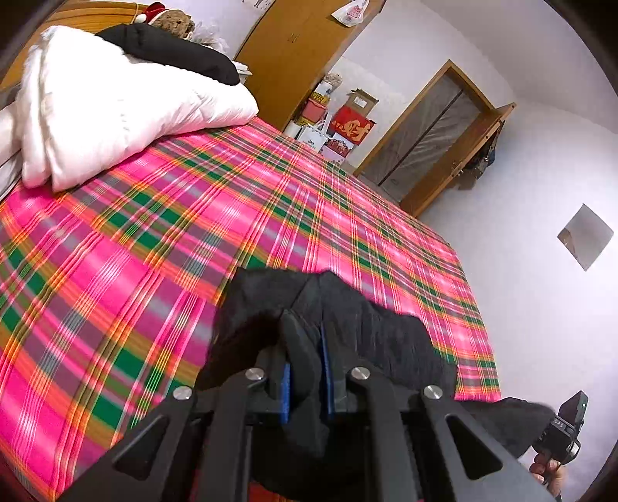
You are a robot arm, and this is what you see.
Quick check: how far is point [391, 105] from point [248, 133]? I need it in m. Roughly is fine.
Around 2.13 m.
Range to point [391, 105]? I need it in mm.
Around 2096 mm.
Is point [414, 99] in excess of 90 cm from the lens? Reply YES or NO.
YES.
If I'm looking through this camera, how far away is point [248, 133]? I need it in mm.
Around 854 mm.
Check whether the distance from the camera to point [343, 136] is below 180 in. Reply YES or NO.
YES.
